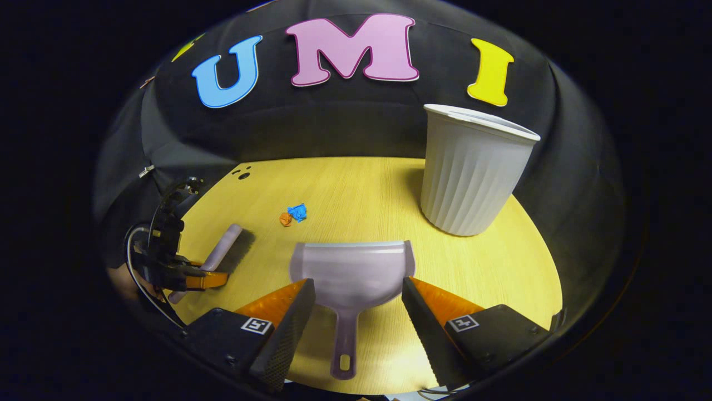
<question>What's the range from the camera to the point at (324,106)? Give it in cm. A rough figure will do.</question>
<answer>About 46 cm from the camera.</answer>
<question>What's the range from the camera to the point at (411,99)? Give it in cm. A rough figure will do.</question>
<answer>About 42 cm from the camera.</answer>
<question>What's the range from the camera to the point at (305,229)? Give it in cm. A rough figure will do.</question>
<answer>About 37 cm from the camera.</answer>
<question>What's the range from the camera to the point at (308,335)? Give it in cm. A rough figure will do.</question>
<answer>About 19 cm from the camera.</answer>
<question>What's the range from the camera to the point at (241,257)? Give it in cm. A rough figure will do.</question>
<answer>About 30 cm from the camera.</answer>
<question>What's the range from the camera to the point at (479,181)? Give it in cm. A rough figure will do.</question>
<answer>About 22 cm from the camera.</answer>
